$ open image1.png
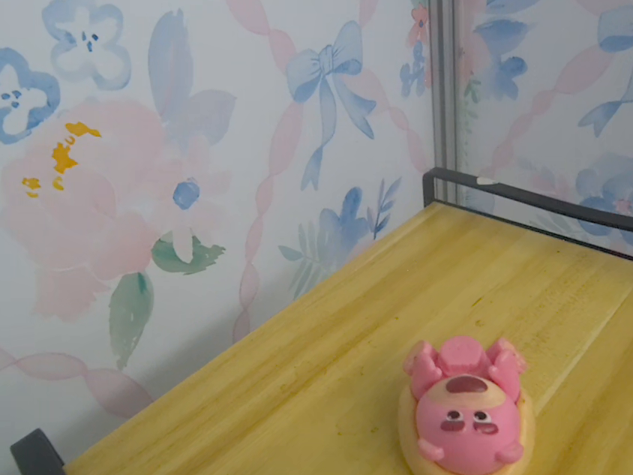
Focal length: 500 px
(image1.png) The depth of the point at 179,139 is 20 in.
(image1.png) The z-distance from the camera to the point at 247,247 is 23 in.
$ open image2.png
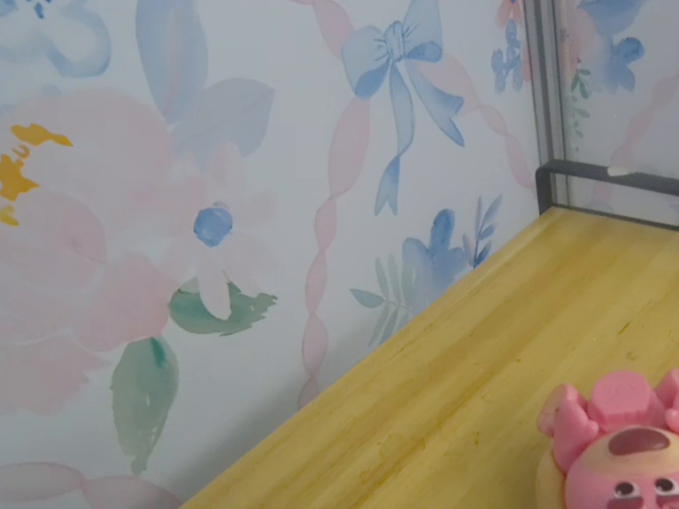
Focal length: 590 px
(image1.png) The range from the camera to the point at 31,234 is 16 in.
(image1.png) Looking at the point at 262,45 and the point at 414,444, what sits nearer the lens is the point at 414,444.
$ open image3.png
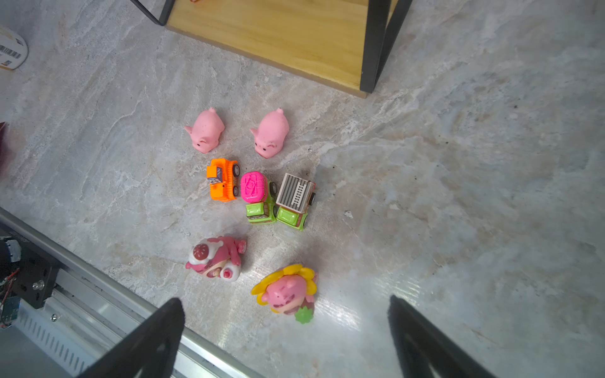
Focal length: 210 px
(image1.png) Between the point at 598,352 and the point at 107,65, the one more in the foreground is the point at 598,352.
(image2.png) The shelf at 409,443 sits 8 in from the camera.
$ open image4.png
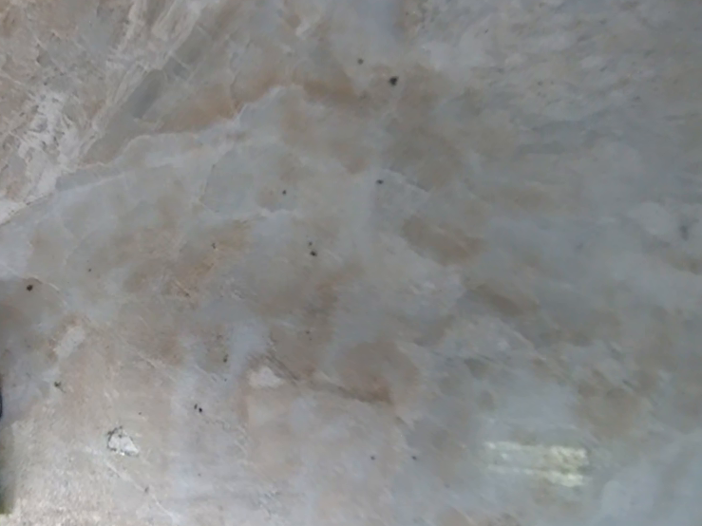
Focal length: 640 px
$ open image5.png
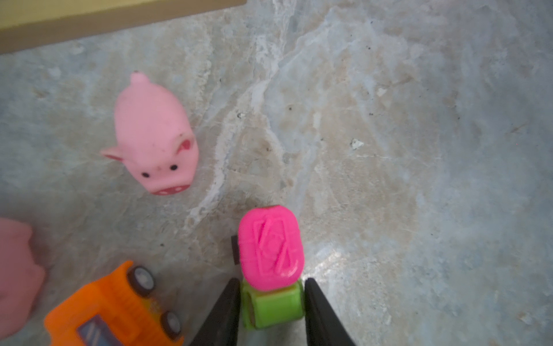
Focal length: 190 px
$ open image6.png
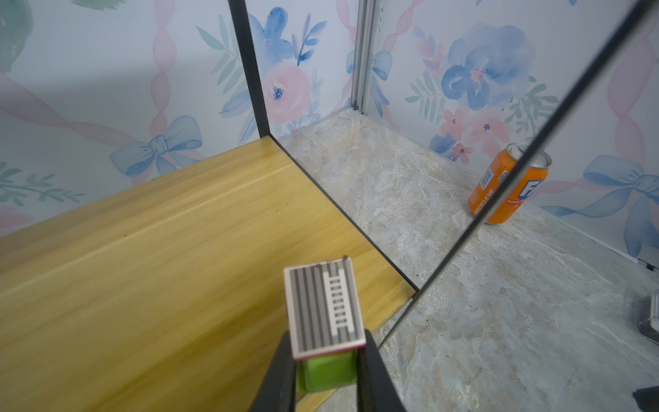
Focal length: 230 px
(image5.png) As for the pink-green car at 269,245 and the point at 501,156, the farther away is the point at 501,156.
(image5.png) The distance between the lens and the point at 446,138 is 5 in.
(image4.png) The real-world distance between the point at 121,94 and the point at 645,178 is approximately 5 in.
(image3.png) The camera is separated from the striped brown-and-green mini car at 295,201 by 8 in.
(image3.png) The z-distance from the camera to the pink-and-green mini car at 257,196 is 8 in.
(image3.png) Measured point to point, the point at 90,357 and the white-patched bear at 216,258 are 11 in apart.
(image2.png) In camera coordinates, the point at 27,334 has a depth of 16 in.
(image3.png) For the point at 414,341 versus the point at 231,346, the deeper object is the point at 231,346.
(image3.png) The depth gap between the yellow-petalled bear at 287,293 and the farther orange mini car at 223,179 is 2 in.
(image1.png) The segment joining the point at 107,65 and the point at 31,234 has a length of 6 in.
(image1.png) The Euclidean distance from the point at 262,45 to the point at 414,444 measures 18 in.
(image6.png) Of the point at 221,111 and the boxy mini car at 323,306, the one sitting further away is the point at 221,111.
